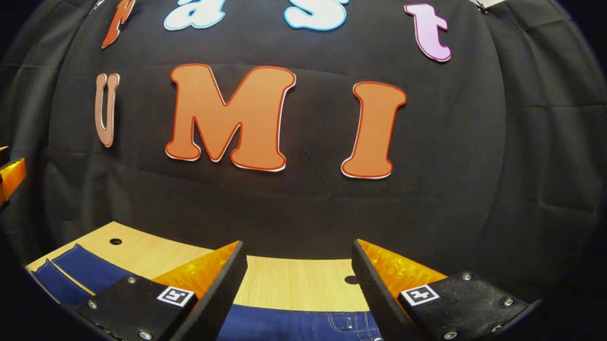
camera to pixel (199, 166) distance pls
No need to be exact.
56 cm
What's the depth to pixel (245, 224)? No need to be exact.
64 cm
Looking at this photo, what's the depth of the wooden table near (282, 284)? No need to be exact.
57 cm
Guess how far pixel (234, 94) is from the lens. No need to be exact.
50 cm
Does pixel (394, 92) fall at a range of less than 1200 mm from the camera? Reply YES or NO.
YES
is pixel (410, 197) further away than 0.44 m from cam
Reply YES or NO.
YES
